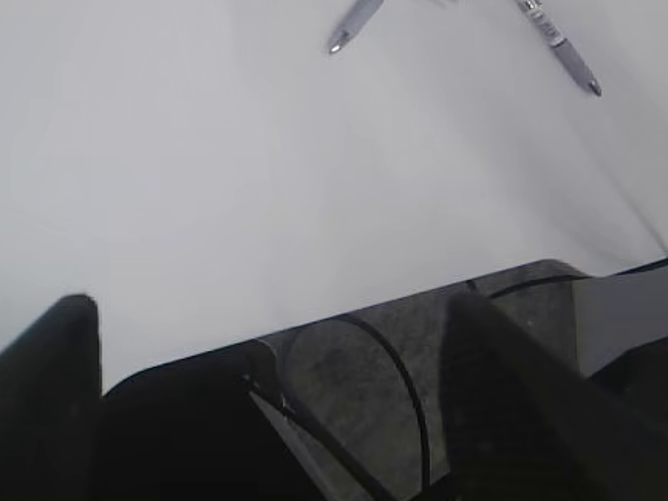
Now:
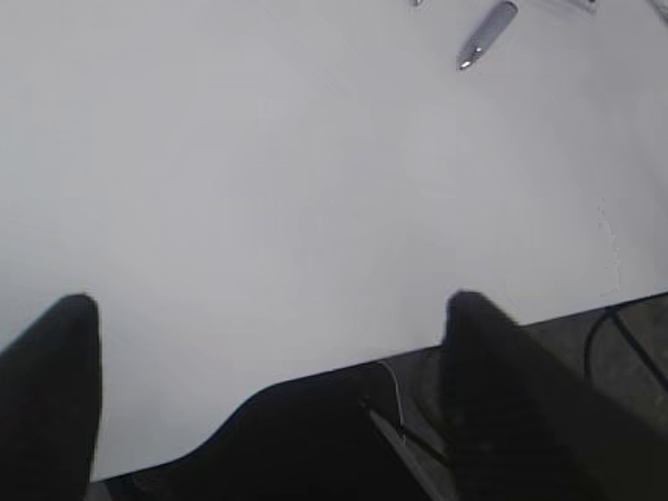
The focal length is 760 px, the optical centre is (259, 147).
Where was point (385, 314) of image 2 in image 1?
[256, 295]
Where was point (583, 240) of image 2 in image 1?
[445, 218]
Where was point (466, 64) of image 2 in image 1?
[335, 48]
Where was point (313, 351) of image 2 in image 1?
[183, 335]
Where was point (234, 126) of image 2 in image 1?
[101, 108]
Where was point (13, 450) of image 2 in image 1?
on the gripper
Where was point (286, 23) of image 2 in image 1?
[156, 4]
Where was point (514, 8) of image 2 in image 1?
out of view
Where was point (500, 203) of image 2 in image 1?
[368, 184]
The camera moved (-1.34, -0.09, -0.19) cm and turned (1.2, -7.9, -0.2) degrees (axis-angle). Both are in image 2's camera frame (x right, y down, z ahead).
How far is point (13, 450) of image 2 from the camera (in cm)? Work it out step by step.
Same point in image 1: it moves with the camera, so can't triangulate
Depth by eye ~ 8.3 cm
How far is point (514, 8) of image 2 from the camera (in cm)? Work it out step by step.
Same point in image 1: out of view, so can't triangulate
Depth by eye ~ 48.8 cm
